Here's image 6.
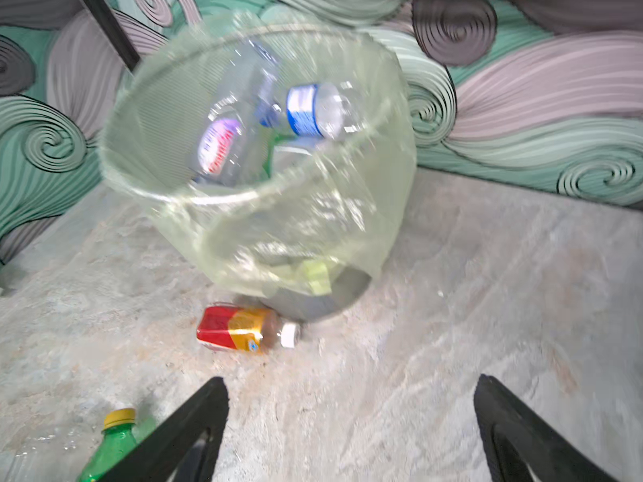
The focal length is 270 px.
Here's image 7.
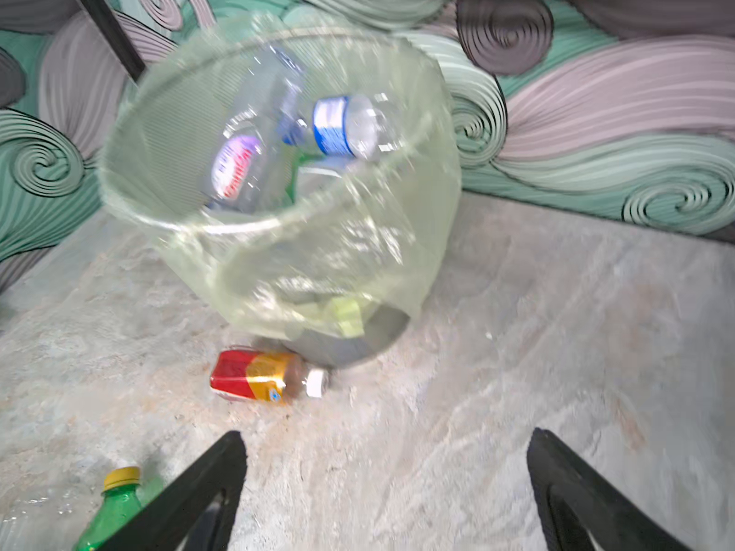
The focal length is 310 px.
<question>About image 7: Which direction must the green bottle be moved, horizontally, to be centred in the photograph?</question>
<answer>right</answer>
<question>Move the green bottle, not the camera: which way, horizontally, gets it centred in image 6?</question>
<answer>right</answer>
